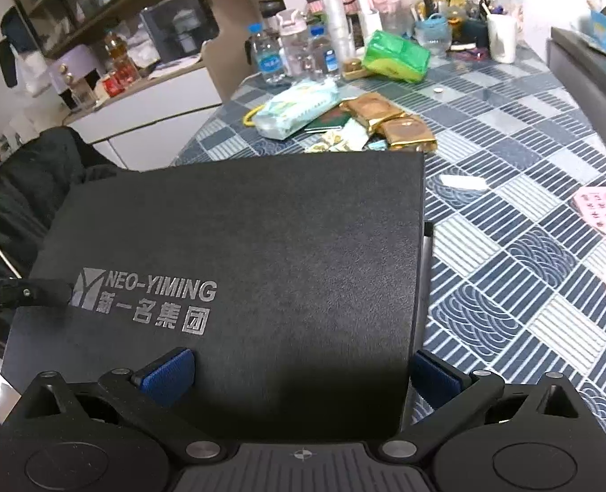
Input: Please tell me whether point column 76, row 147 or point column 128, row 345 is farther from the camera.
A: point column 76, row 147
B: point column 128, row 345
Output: A
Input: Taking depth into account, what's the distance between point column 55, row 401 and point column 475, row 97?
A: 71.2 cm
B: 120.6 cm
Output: A
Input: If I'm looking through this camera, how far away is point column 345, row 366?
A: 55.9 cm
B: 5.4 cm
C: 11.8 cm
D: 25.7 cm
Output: C
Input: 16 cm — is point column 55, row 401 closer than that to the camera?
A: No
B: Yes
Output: B
